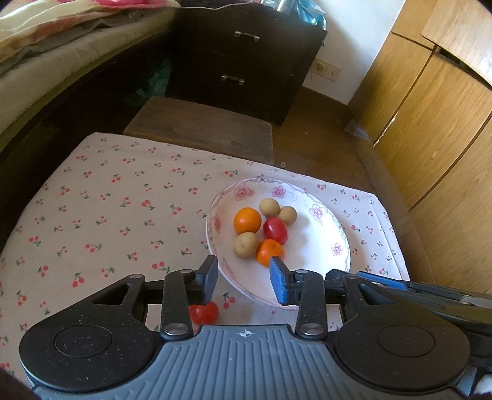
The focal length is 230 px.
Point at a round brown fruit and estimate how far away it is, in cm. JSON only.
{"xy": [246, 243], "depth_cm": 24.4}
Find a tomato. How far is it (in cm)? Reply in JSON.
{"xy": [274, 227], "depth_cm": 27.2}
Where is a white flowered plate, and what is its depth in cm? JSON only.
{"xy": [316, 245], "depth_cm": 30.0}
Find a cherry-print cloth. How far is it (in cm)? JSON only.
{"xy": [123, 207], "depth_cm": 25.6}
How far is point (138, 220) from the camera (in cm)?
25.2
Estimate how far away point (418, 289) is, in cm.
13.6
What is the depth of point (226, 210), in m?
0.28
